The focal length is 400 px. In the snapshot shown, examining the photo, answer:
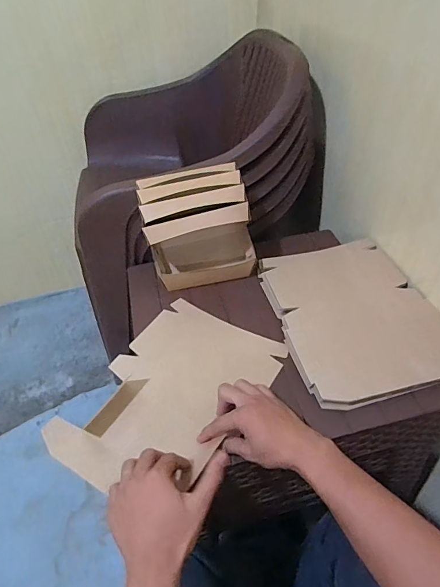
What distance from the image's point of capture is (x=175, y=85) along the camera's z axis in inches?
44.15

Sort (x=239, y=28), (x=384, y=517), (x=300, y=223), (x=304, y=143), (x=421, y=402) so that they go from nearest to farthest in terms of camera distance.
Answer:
(x=384, y=517) → (x=421, y=402) → (x=304, y=143) → (x=300, y=223) → (x=239, y=28)

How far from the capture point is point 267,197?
844mm

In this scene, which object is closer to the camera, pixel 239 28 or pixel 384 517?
pixel 384 517

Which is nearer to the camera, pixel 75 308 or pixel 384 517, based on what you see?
pixel 384 517

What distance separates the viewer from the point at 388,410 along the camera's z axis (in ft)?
1.85

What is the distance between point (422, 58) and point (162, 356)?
0.61 m

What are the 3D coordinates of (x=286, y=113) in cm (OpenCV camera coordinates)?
(12.5, -33.9, 75.3)

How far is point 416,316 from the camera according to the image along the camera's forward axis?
66.1 centimetres

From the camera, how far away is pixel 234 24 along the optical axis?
3.778 feet

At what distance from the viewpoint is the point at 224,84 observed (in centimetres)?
106.6

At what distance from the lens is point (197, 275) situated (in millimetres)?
780

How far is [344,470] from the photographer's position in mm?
441

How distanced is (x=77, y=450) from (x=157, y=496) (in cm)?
18.1

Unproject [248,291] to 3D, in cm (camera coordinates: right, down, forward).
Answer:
(5.4, -0.4, 76.1)

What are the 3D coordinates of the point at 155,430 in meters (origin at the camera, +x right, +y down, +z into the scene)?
(-0.091, 0.195, 0.572)

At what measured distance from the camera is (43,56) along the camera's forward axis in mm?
1141

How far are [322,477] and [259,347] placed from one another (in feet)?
0.84

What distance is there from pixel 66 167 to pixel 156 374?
969 mm

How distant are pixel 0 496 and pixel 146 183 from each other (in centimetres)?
97.9

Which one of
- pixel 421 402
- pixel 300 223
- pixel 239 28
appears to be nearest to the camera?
pixel 421 402

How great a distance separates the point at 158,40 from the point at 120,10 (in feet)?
0.40

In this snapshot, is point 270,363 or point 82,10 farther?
point 82,10
